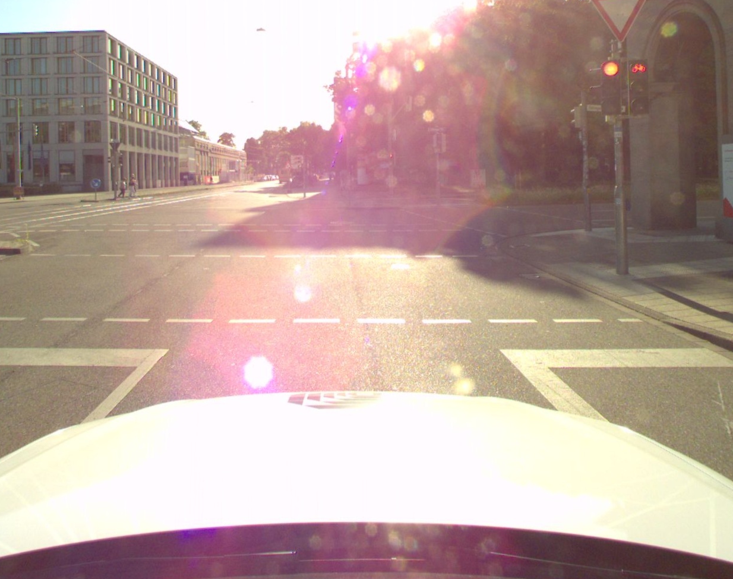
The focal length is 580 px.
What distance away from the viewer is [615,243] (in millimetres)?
11846

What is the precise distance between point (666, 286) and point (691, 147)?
306 inches

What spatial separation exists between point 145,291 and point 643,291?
658 centimetres

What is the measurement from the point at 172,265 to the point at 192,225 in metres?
8.30

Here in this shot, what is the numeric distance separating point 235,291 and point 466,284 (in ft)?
10.9

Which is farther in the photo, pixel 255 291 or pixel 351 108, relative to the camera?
pixel 351 108

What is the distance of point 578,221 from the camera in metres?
18.3

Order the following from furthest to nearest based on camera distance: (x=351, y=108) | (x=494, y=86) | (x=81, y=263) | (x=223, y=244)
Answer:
(x=351, y=108) > (x=494, y=86) > (x=223, y=244) > (x=81, y=263)

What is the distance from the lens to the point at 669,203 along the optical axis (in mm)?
13885

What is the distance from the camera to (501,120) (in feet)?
143

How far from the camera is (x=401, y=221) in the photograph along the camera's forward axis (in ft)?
62.5

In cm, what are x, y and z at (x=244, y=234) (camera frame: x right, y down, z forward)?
(-335, -148, 1538)

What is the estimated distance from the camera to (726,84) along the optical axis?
35.4 ft

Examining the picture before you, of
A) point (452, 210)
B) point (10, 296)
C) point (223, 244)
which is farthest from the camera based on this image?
point (452, 210)

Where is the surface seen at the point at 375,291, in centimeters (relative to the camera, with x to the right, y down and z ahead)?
(9, 1, 801)

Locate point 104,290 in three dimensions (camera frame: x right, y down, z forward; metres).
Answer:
(-3.67, 0.00, 7.92)

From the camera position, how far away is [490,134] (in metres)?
42.9

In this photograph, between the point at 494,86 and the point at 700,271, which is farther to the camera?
the point at 494,86

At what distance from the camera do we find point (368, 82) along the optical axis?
5366cm

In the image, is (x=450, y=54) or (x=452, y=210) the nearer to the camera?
(x=452, y=210)

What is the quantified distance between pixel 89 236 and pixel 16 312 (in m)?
9.01

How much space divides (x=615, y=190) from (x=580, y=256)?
54.1 feet

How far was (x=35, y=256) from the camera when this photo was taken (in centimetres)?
1096
